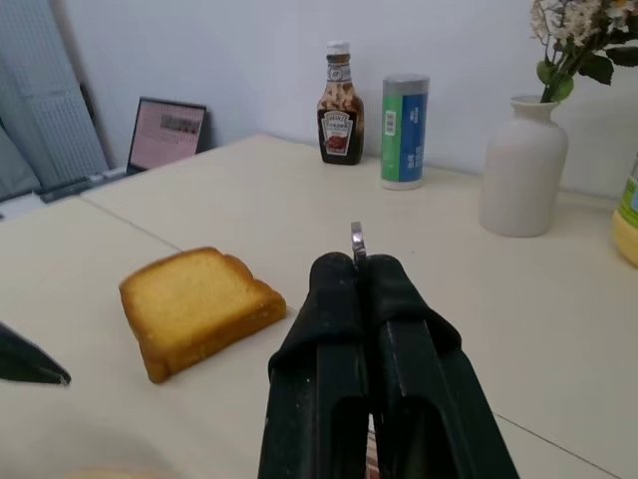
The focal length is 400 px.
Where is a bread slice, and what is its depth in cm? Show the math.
Location: (193, 301)
Opposite edges: (135, 334), (250, 273)
Span in pixels = sqrt((250 - 135)**2 + (334 - 273)**2) = 130 px
Actual span ~ 10.4 cm
Depth = focal length * actual span / span in pixels = 400 * 10.4 / 130 = 32.0 cm
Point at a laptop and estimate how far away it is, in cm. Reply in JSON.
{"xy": [166, 134], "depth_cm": 101.6}
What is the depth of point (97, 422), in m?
0.250
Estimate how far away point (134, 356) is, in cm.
29.9
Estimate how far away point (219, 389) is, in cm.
26.8
